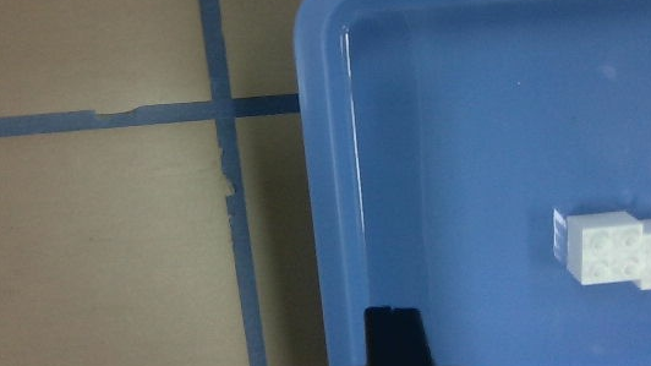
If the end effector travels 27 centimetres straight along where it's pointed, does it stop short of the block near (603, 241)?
no
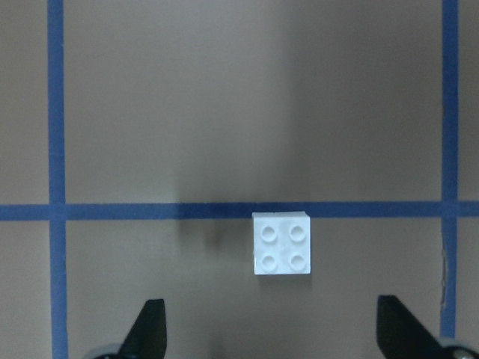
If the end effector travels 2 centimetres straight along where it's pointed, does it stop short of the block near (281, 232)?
yes
